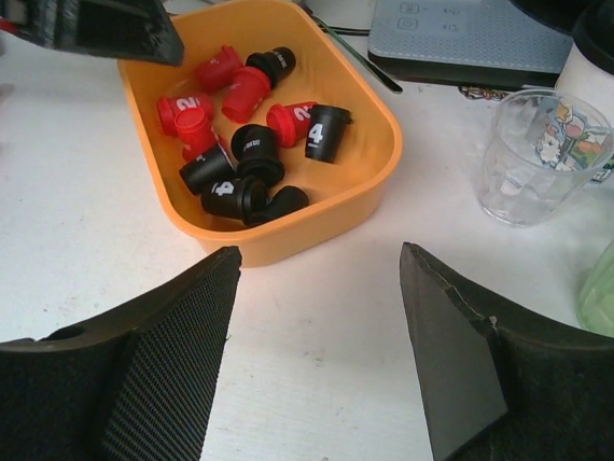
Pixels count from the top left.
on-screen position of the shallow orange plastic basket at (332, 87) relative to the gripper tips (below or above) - Above.
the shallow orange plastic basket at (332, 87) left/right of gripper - Right.
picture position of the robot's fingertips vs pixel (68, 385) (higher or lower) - Higher.
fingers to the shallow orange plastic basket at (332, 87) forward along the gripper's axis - 0.224 m.
